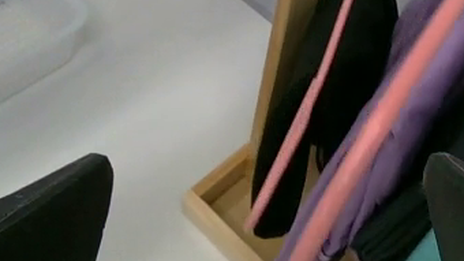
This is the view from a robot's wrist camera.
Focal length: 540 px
Q1. Is the black garment near [354, 78] located on the left relative to the gripper in this image? Yes or no?
A1. no

Q2. With respect to the gripper, is the purple cloth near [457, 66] located on the left or on the right?
A2. right

Q3. How far in the gripper's pointing direction does the purple cloth lie beyond the fingertips in cm? Leave out the unit.
A3. 20.9

